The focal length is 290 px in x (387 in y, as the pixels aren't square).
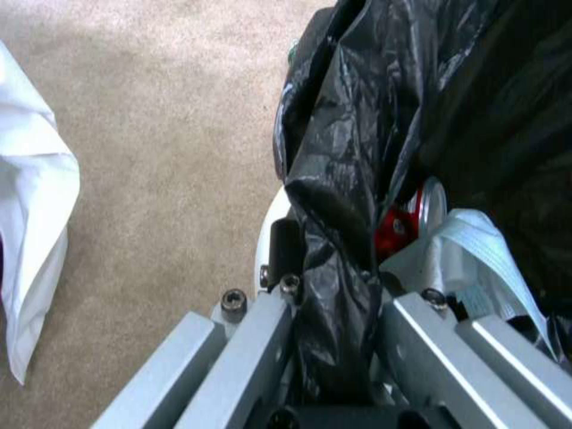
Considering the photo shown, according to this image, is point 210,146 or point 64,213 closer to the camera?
point 64,213

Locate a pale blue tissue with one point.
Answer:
(476, 251)

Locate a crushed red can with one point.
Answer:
[412, 217]

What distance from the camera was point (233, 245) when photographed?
1.691 ft

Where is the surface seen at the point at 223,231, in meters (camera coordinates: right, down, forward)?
(-0.109, 0.026, 0.527)

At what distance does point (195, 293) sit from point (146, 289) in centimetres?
7.6

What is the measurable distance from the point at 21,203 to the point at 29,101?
0.350 feet

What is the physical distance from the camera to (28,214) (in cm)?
35.1

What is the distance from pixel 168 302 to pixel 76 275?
147 millimetres

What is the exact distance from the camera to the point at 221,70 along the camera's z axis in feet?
2.52

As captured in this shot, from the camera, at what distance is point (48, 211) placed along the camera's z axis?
353 mm

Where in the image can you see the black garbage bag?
(340, 196)

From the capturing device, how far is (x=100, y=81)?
0.68m

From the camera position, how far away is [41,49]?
2.353 feet

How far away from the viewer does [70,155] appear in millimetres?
338

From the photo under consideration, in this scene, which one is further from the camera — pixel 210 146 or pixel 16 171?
pixel 210 146

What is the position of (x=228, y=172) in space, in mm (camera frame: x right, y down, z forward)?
(-112, -61, 595)

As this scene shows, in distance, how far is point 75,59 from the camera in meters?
0.71

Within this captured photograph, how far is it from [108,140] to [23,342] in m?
0.33

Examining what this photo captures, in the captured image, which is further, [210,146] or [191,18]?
[191,18]
